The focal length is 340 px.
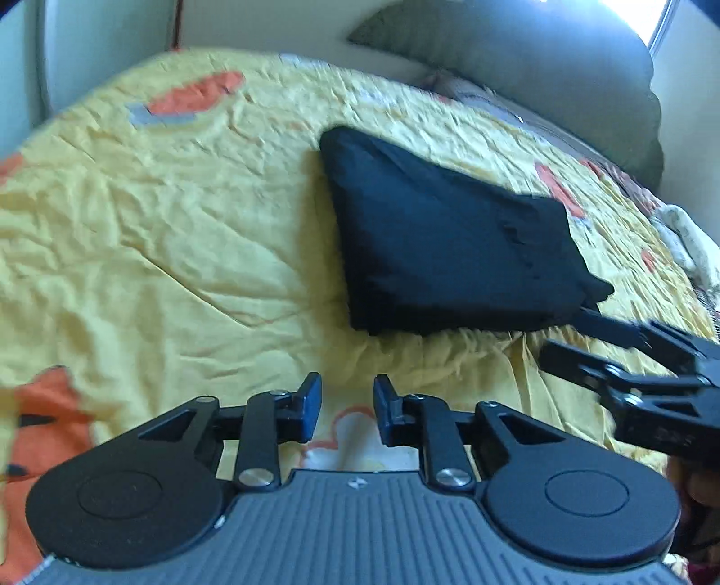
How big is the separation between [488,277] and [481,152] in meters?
0.350

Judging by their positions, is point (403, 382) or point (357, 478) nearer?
point (357, 478)

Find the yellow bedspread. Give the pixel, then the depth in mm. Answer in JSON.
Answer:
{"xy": [180, 225], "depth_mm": 206}

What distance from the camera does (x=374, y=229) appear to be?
0.710 ft

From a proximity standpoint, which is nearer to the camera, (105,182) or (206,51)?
(105,182)

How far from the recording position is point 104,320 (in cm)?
14.9

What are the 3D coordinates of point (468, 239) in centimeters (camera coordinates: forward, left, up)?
(24.6, -8.6, 4.8)

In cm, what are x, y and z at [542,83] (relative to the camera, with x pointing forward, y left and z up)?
(113.4, -87.0, 101.4)

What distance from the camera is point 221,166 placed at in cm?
26.1

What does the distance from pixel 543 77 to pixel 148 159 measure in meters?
1.639

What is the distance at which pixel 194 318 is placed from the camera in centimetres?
17.2

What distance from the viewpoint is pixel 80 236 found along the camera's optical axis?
172 mm

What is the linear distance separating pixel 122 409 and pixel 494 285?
0.234m

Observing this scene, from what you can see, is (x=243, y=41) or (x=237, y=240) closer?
(x=237, y=240)

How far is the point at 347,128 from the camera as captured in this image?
29.7cm

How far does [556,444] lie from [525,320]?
0.572 feet

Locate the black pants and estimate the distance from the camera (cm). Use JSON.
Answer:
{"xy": [449, 234], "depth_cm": 24.1}

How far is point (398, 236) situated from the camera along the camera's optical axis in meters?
0.219

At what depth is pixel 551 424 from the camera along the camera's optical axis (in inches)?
7.69
